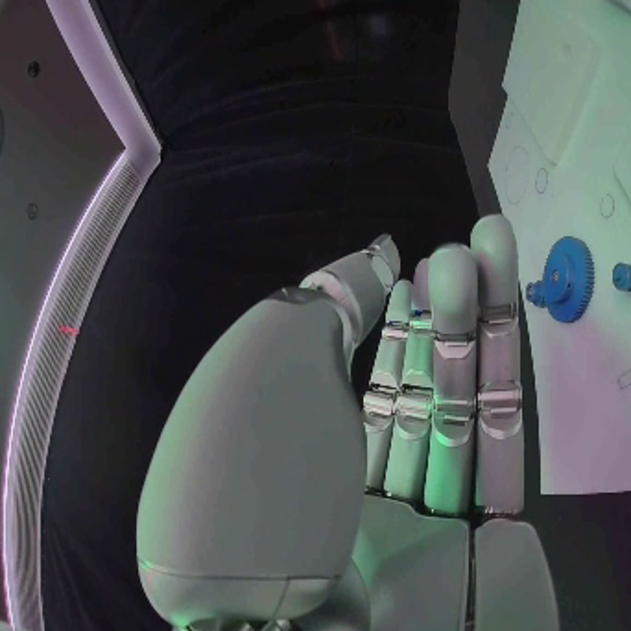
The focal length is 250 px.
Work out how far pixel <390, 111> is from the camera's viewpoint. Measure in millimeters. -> roughly 964 mm
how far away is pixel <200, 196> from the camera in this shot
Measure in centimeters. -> roughly 110.8 cm
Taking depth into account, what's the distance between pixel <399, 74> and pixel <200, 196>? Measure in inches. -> roughly 40.2 in
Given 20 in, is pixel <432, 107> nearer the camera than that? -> no
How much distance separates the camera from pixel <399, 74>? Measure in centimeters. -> roughly 91.5 cm
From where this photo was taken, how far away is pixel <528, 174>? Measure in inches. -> roughly 8.2 in
